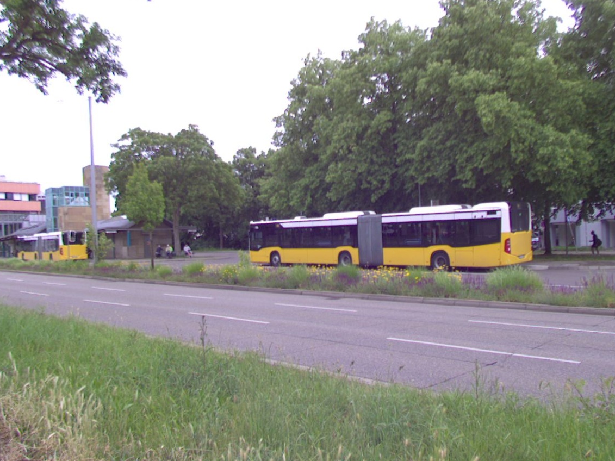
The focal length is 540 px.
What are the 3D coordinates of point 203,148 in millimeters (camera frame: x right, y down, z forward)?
(-9582, -7401, 50332)

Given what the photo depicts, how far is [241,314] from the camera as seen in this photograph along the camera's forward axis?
12981 millimetres

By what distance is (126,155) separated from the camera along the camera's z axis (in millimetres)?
51374

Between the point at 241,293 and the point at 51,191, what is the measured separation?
57.4 m

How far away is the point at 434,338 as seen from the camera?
899cm

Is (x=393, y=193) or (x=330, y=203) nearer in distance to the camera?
(x=393, y=193)

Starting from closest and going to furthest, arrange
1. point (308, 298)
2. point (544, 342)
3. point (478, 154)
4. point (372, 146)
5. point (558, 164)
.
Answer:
point (544, 342) → point (308, 298) → point (558, 164) → point (478, 154) → point (372, 146)

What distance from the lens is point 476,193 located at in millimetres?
29908

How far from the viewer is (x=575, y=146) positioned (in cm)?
2471

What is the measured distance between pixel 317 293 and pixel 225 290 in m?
5.11

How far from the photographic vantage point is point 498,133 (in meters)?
24.1

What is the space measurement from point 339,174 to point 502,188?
8.94 meters

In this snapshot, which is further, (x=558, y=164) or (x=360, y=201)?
(x=360, y=201)

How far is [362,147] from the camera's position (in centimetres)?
3296

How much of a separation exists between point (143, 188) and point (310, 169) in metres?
12.6

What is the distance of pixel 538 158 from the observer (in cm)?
2407

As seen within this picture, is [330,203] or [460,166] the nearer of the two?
[460,166]

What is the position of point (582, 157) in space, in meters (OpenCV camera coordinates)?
(12.29, -3.17, 24.34)

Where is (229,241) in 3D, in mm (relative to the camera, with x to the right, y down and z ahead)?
(-11193, 1539, 78266)

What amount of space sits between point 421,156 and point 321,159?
10.5 meters

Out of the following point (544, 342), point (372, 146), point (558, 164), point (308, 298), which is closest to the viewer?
point (544, 342)

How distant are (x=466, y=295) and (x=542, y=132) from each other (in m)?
14.1

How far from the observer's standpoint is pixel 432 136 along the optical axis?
91.8 ft
